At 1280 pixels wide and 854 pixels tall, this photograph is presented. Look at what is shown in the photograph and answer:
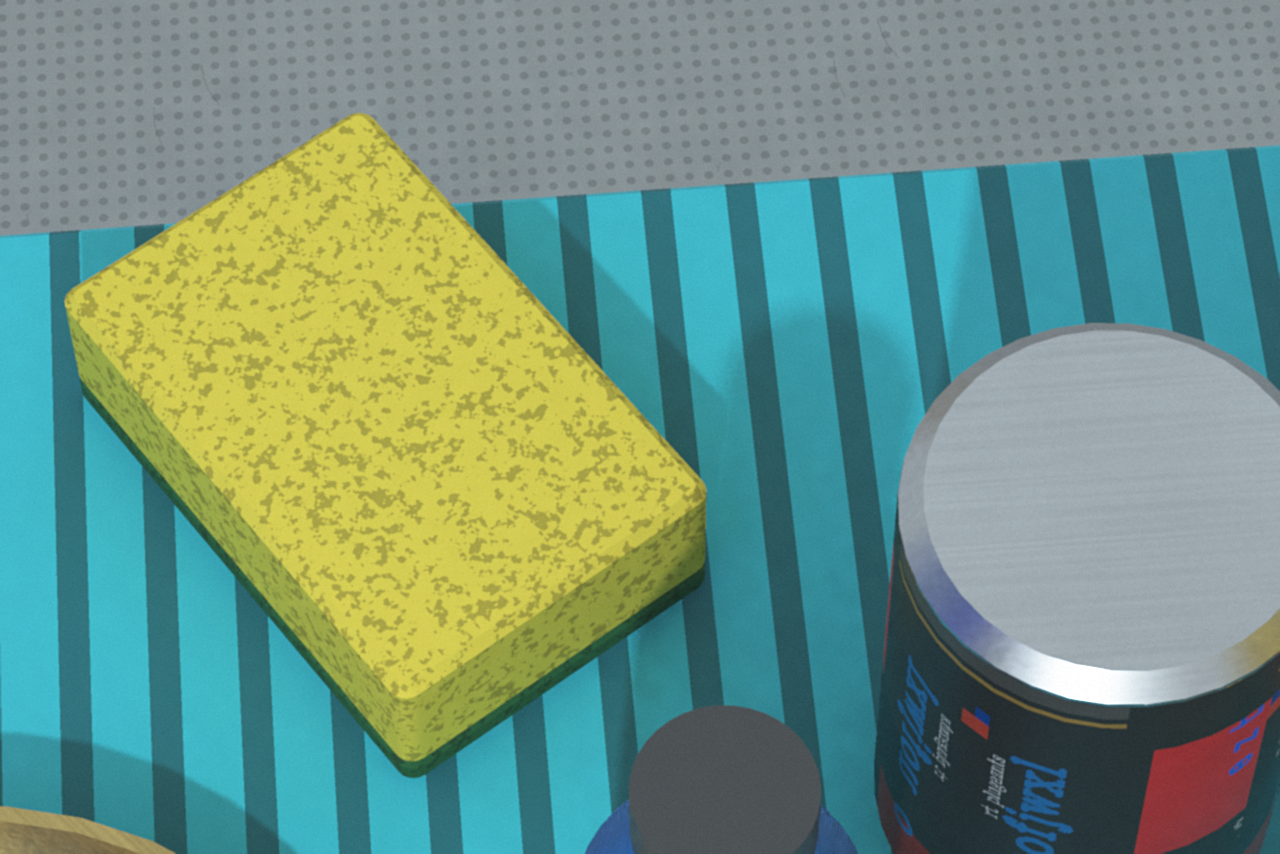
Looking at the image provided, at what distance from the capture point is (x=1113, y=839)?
0.819 metres

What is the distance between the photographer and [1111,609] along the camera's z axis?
0.781m

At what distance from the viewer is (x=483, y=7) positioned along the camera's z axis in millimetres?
2060

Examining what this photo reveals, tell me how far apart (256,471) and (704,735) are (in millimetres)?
166

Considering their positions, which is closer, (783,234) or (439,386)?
(439,386)

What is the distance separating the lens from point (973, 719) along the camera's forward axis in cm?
80.0

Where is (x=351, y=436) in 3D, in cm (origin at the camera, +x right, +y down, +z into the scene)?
(-5.4, 0.2, 88.5)

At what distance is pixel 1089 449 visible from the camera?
797 millimetres

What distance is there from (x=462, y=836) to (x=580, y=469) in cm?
7.2

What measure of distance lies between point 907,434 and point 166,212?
111.3cm

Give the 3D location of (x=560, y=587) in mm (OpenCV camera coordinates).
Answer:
(-15, 29, 870)

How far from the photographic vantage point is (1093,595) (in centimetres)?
78.2

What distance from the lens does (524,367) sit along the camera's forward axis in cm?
89.3

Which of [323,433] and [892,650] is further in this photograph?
[323,433]

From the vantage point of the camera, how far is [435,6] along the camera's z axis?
206.1 centimetres

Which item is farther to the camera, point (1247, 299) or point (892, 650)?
point (1247, 299)

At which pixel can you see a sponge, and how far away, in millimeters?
[389,442], 885 millimeters
